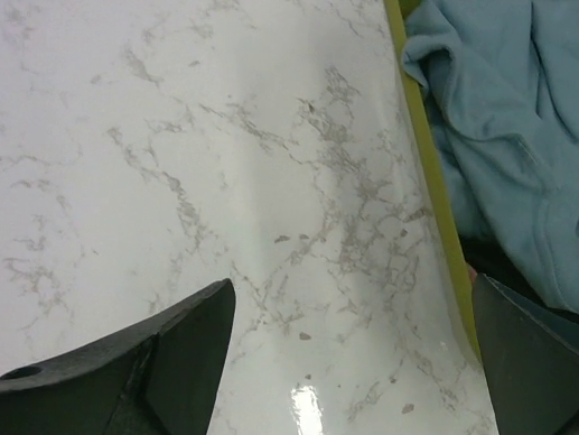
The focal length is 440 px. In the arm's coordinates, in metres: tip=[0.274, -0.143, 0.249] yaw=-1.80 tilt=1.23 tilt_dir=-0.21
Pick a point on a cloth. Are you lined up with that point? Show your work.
Cloth: pixel (563, 76)
Where the gripper would land if lowered vertically: (371, 354)
Error right in the image ≈ 0.135 m
Error up in the image ≈ 0.164 m
Image right, in the arm's axes = (cos(yaw), sin(yaw)) = (cos(-1.80), sin(-1.80)) = (-0.227, -0.974)
Image up, in the arm's axes = (-sin(yaw), cos(yaw)) = (0.974, -0.227)
Move = error right × image right + error up × image up = 0.135 × (-0.227, -0.974) + 0.164 × (0.974, -0.227) = (0.129, -0.169) m
Target = tip + move = (0.274, -0.143) + (0.129, -0.169) = (0.403, -0.312) m
Length of the move = √(0.129² + (-0.169)²) = 0.213 m
Lined up (within 0.02 m)? 0.213 ≥ 0.02, so no
